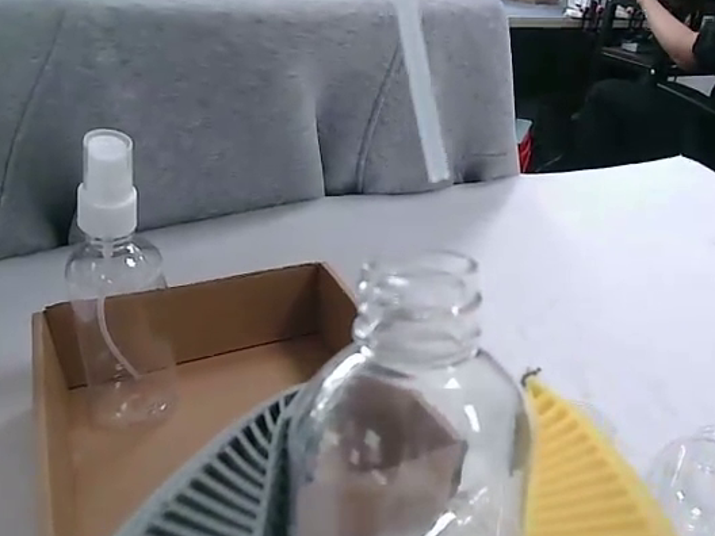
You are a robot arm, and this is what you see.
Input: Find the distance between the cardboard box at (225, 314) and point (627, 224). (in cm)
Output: The distance is about 40.5 cm.
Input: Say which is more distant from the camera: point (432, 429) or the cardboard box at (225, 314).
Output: The cardboard box at (225, 314) lies farther out.
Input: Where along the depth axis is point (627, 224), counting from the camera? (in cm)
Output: Close to 59.5 cm.
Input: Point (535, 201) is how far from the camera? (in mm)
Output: About 640 mm.
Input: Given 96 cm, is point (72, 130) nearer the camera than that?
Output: yes
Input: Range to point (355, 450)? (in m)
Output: Somewhere near 0.103 m.
